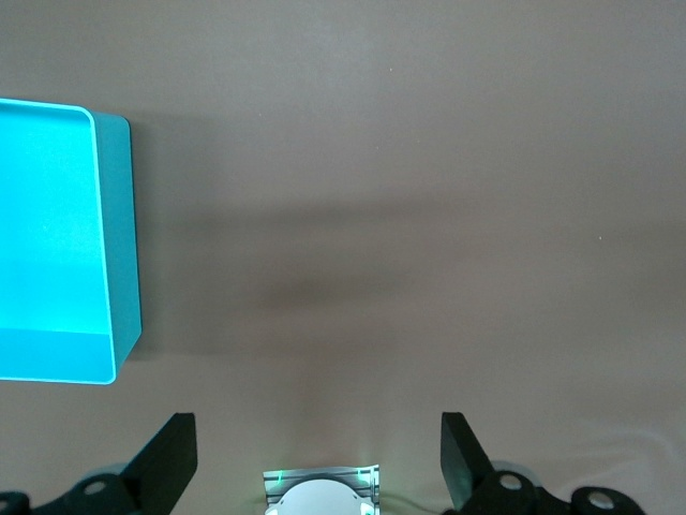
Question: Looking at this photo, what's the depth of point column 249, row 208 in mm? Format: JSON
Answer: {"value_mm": 548}

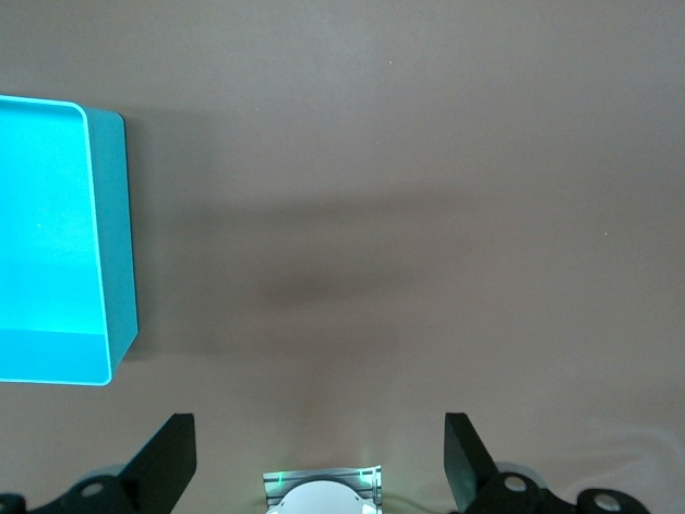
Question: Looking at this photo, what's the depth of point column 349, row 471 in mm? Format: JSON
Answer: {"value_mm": 702}

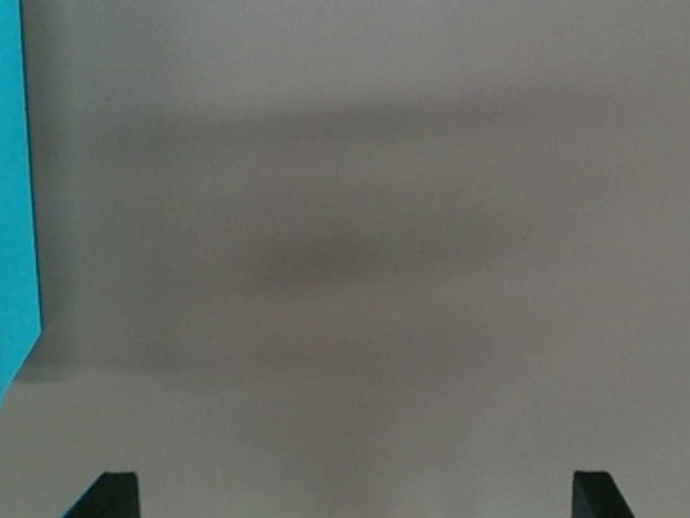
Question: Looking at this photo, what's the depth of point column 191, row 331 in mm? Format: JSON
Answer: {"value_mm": 624}

